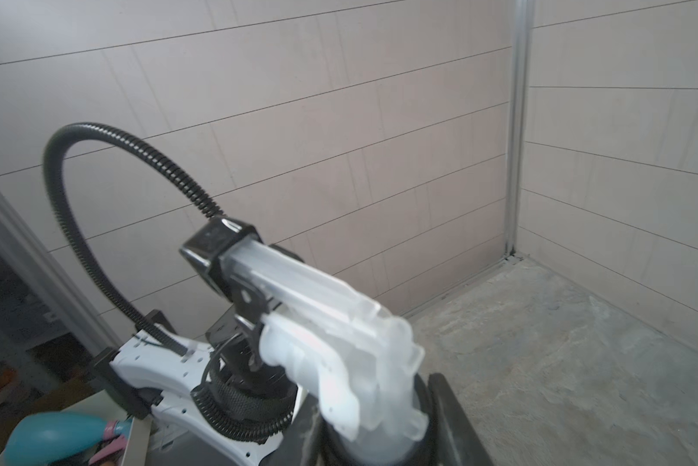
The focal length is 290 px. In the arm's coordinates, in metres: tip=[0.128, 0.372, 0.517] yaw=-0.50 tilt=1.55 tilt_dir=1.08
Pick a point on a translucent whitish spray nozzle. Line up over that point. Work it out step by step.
Translucent whitish spray nozzle: pixel (334, 328)
Going straight down, the gripper lands at: (379, 388)
Gap right in the picture ≈ -0.009 m
Gap up in the picture ≈ 0.003 m
Picture right, in the arm's axes = (cos(yaw), sin(yaw)) = (cos(-0.50), sin(-0.50)) = (0.878, -0.479)
Picture up, in the arm's axes = (-sin(yaw), cos(yaw)) = (0.479, 0.878)
Move = gap right × picture right + gap up × picture up = -0.009 × (0.878, -0.479) + 0.003 × (0.479, 0.878) = (-0.006, 0.007) m
New position = tip + move = (0.128, 0.372) + (-0.006, 0.007) = (0.122, 0.379) m
Length of the move = √((-0.006)² + 0.007²) = 0.009 m
Lined up before moving (within 0.02 m)? 0.009 < 0.02, so yes
